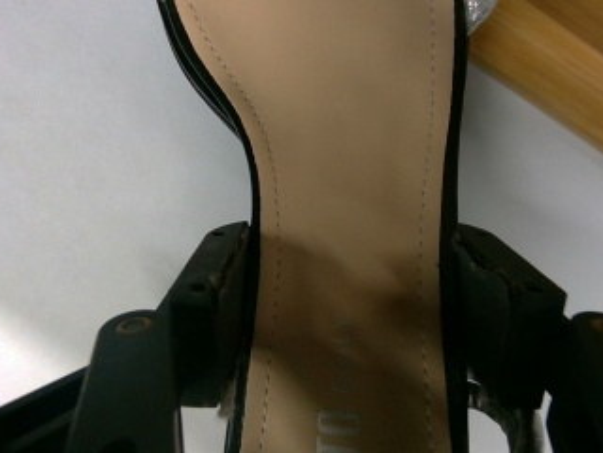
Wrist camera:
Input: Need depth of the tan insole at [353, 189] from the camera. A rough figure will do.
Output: Roughly 9 cm
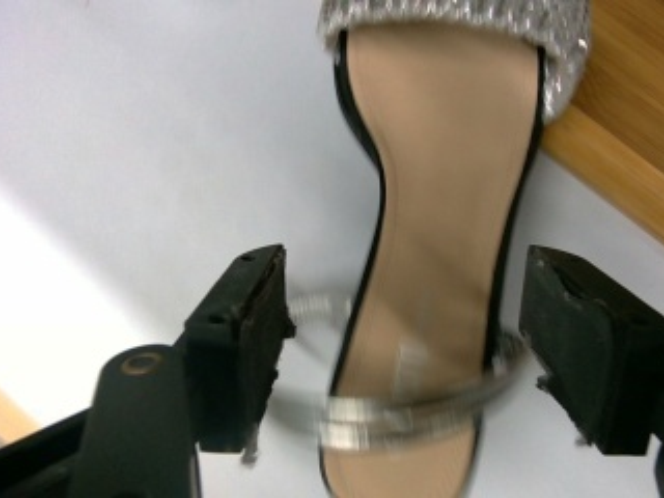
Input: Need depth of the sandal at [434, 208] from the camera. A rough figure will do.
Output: Roughly 16 cm
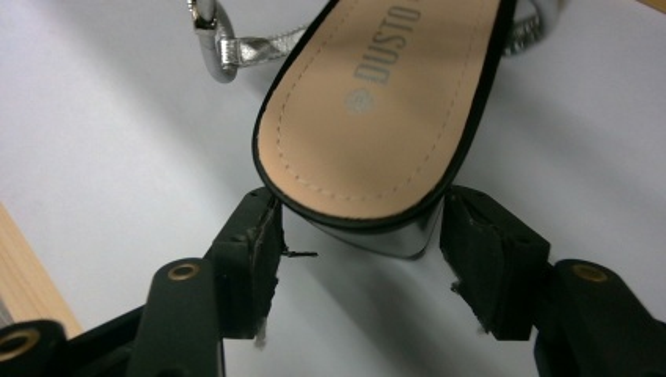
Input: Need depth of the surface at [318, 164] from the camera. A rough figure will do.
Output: Roughly 9 cm
